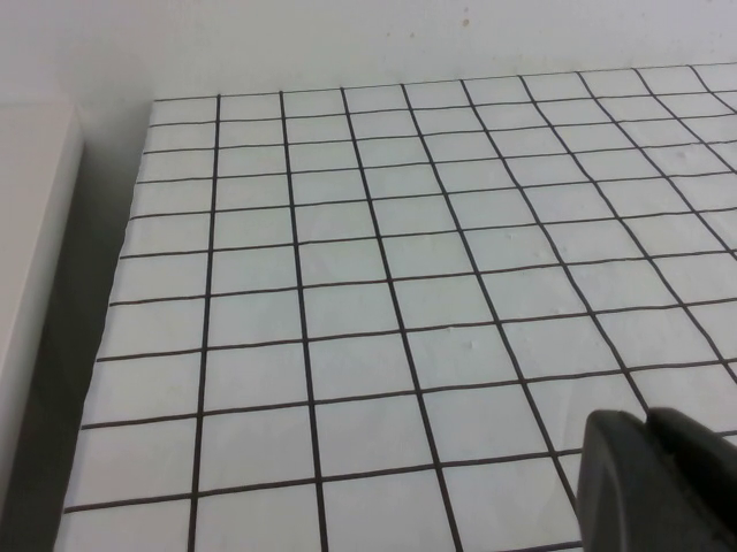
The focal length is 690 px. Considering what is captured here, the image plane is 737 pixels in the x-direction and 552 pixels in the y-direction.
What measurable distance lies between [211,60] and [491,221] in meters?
0.26

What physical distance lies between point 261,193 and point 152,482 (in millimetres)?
213

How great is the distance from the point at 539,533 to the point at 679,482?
0.19m

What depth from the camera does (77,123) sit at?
0.54 meters

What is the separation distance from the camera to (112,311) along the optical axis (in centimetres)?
35.7

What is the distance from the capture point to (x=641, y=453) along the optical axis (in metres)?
0.09

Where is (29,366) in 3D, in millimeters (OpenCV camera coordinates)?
(-176, 43, 368)

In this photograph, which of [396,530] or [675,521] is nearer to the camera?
[675,521]

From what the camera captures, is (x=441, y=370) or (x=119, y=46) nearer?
(x=441, y=370)

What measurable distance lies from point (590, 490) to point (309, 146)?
1.340ft

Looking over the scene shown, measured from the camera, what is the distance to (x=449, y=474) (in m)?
0.28

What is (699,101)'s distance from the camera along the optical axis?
544 millimetres

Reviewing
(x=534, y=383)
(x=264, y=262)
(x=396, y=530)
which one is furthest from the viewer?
(x=264, y=262)

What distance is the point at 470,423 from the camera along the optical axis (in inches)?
11.94

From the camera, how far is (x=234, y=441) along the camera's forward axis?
0.969ft

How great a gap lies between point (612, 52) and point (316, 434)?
0.44 metres

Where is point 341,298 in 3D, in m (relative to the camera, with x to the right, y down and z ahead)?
(-0.012, 0.007, 0.366)

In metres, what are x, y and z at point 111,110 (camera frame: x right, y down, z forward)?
(-0.196, -0.136, 0.544)

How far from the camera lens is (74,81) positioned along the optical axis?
0.53 meters

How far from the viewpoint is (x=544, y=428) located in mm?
302

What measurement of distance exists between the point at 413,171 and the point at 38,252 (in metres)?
0.24

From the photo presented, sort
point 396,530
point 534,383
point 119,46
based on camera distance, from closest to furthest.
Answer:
point 396,530 < point 534,383 < point 119,46
